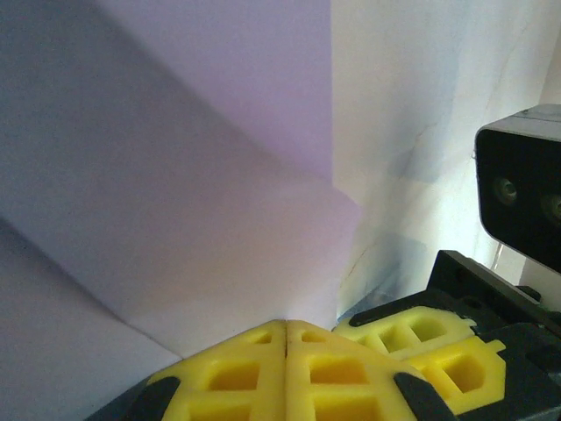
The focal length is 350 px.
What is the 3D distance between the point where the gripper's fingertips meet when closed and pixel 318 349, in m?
0.022

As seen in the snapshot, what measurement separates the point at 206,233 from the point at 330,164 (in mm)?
42

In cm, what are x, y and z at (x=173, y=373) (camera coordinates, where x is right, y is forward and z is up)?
(-2.1, 6.6, -3.1)

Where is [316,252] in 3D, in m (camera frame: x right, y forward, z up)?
(0.010, 0.100, -0.012)

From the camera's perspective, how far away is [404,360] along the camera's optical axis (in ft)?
0.331

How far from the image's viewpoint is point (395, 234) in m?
0.149

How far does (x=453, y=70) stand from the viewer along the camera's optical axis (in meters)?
0.150

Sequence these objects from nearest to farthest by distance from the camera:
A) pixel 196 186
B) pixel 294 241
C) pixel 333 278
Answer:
1. pixel 196 186
2. pixel 294 241
3. pixel 333 278

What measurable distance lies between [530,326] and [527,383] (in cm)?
2.4

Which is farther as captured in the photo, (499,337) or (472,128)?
(472,128)

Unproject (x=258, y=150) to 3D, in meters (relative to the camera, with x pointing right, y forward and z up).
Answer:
(-0.005, 0.070, 0.012)

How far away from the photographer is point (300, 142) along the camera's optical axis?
0.263 feet

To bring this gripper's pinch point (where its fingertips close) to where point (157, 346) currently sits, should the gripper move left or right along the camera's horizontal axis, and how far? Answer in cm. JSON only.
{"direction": "left", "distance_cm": 2.5}

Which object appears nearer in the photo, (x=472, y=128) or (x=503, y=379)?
(x=503, y=379)

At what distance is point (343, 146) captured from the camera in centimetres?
9.5

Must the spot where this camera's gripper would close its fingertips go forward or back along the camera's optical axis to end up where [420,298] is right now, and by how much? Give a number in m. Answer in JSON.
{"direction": "forward", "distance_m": 0.032}

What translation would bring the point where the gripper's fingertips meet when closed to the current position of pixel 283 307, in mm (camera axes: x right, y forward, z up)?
(-1, 1, 8)

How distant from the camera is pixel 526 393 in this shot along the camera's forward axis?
8.7 centimetres

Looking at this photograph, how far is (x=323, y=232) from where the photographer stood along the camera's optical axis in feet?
0.327

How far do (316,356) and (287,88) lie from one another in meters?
0.056

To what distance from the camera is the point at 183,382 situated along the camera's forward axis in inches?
2.47

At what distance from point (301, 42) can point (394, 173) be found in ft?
0.237

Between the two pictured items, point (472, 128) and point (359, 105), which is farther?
point (472, 128)

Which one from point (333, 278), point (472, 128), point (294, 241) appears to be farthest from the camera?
point (472, 128)

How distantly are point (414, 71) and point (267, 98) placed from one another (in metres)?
0.074

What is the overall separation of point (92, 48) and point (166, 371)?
57 millimetres

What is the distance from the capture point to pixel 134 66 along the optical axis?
0.156 feet
